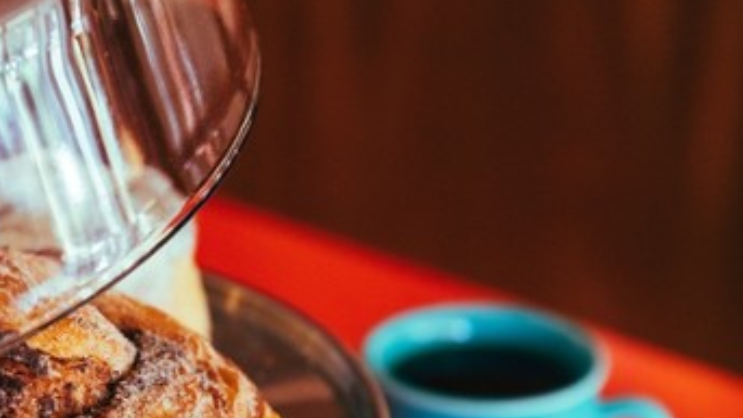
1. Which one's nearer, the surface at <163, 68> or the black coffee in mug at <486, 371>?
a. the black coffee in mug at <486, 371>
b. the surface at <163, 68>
b. the surface at <163, 68>
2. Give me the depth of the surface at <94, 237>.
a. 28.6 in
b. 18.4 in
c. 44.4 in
a. 28.6 in
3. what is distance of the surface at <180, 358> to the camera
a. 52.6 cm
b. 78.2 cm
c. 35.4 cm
b. 78.2 cm
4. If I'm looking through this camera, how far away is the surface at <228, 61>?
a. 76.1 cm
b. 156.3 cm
a. 76.1 cm
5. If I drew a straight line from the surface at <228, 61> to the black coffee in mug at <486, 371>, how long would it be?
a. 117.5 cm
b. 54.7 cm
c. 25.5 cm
c. 25.5 cm
